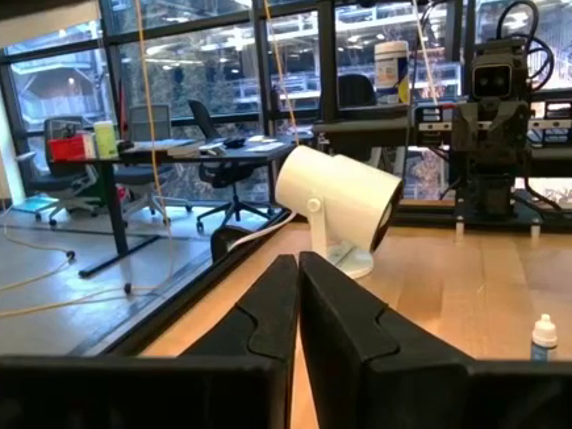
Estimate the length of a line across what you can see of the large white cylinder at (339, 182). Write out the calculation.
Physical size ≈ 8.9 cm
Opposite edges: (325, 219), (349, 158)
Size in the image = sqrt((349 - 325)^2 + (219 - 158)^2) = 66 px
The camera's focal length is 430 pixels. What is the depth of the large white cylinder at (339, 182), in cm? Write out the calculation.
Depth = focal length * physical size / size in the image = 430 * 8.9 / 66 = 58.0 cm
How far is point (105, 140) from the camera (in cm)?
258.4
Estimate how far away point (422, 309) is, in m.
0.482
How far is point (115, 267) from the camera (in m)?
3.072
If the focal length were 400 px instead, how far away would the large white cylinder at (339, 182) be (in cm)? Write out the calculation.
Depth = focal length * physical size / size in the image = 400 * 8.9 / 66 = 53.9 cm
